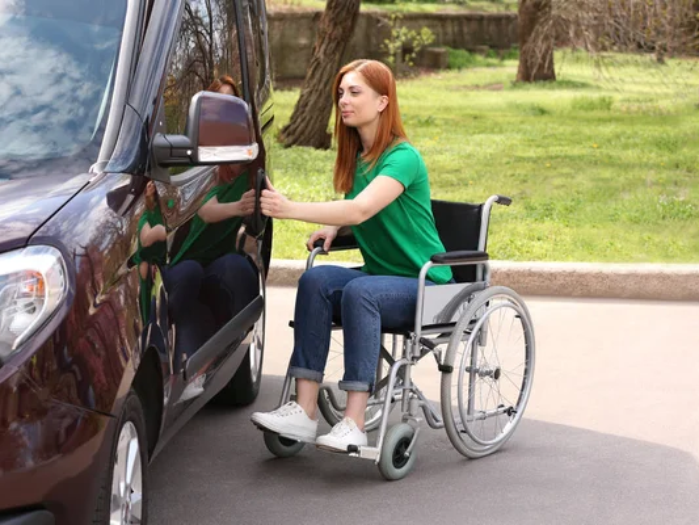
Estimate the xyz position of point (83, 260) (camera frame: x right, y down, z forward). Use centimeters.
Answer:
(-64, 0, 332)

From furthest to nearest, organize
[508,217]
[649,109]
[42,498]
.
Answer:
[649,109] → [508,217] → [42,498]

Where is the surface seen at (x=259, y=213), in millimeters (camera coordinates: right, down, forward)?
(-353, -192, 5344)

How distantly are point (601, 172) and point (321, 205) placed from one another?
9.12 meters

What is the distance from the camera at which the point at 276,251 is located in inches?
374

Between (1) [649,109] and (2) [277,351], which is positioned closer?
(2) [277,351]

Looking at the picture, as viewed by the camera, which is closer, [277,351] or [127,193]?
[127,193]

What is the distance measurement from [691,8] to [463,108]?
5.77 metres

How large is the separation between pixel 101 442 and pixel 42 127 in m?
1.06

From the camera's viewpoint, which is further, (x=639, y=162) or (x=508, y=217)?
(x=639, y=162)

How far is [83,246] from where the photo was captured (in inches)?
132

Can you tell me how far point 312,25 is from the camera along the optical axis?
28235 millimetres

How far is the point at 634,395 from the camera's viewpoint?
6354 millimetres

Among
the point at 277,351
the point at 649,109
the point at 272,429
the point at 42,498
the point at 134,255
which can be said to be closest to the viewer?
the point at 42,498

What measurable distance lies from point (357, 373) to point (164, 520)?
861 millimetres

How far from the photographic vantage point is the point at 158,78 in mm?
4157

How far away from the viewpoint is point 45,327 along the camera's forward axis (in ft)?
10.3

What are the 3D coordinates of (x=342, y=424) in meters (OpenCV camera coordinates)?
(-0.02, 0.58, 4.91)

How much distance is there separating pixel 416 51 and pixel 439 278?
26329mm

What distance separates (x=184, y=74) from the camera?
4536 mm

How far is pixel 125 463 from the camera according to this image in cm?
376

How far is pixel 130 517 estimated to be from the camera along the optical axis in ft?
12.7

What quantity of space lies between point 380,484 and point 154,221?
1576mm
